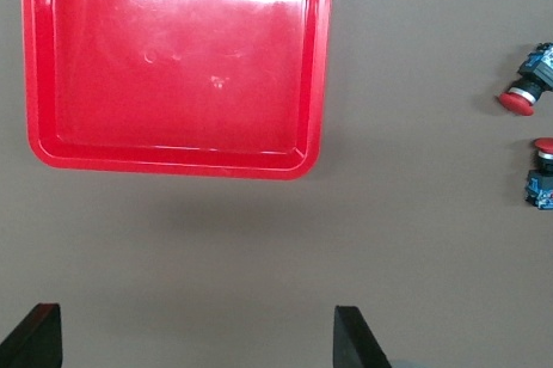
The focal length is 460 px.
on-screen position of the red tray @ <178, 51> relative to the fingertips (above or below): Above.
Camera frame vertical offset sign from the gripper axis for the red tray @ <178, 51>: Up.
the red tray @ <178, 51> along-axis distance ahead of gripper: 37.8 centimetres.
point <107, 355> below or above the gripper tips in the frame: Below.
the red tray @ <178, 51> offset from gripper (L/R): 4.7 centimetres to the left.
